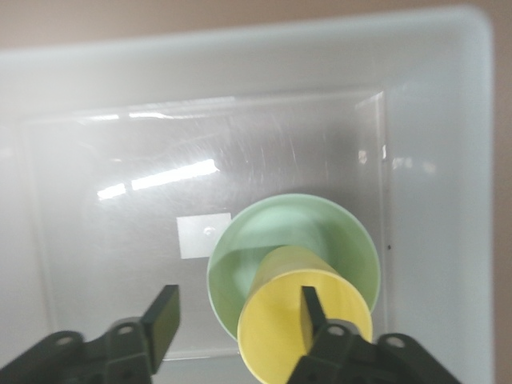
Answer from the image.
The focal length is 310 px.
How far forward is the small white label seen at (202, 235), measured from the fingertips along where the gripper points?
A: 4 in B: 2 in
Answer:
A
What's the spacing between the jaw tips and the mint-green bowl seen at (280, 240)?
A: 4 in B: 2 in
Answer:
A
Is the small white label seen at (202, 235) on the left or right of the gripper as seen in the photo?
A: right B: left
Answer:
B
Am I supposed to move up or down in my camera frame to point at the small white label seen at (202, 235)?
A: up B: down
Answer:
A
